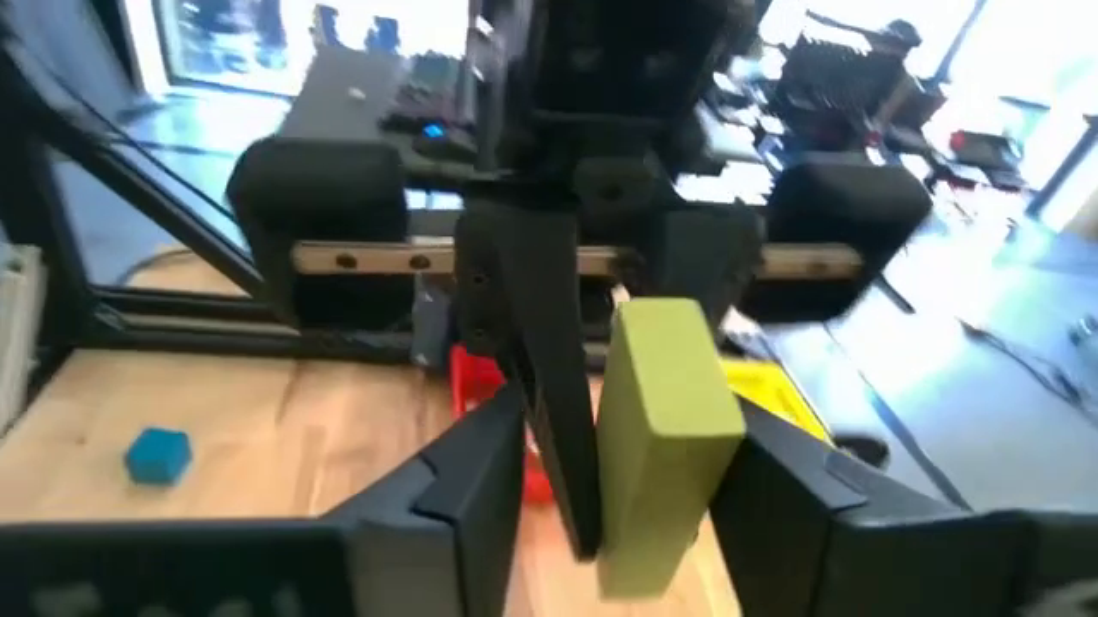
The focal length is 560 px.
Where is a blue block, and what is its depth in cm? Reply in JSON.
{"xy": [158, 455], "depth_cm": 40.8}
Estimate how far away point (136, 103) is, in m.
2.635
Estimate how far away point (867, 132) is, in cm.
227.5
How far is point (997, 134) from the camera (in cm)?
238.4
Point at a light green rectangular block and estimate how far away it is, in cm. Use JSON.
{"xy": [673, 427], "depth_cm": 8.4}
